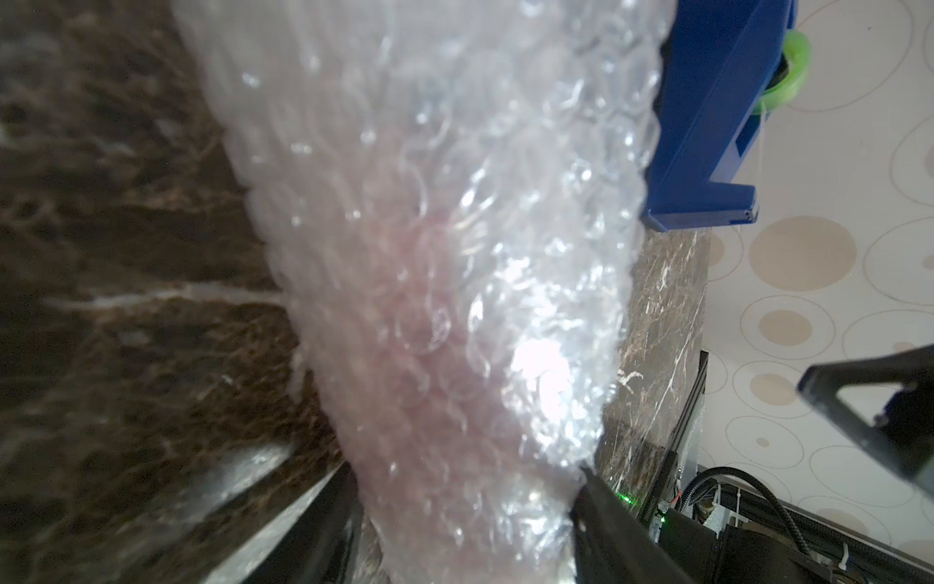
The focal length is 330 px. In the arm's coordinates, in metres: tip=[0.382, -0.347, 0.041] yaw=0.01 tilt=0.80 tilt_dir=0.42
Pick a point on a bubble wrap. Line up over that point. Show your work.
Bubble wrap: at (442, 135)
Where the gripper would land: (463, 476)
Gap right in the image ≈ -0.024 m
Gap up in the image ≈ 0.080 m
Image right, in the arm's axes = (cos(yaw), sin(yaw)) = (cos(0.01), sin(0.01)) = (1.000, 0.010)
Image up, in the arm's axes = (-sin(yaw), cos(yaw)) = (-0.010, 1.000)
Move = gap right × image right + gap up × image up = -0.024 × (1.000, 0.010) + 0.080 × (-0.010, 1.000) = (-0.025, 0.080) m
Goal = tip + move = (0.382, -0.347) + (-0.025, 0.080) = (0.357, -0.267) m
Distance to move = √((-0.025)² + 0.080²) = 0.084 m
Lined up before moving (within 0.02 m)? 0.084 ≥ 0.02, so no
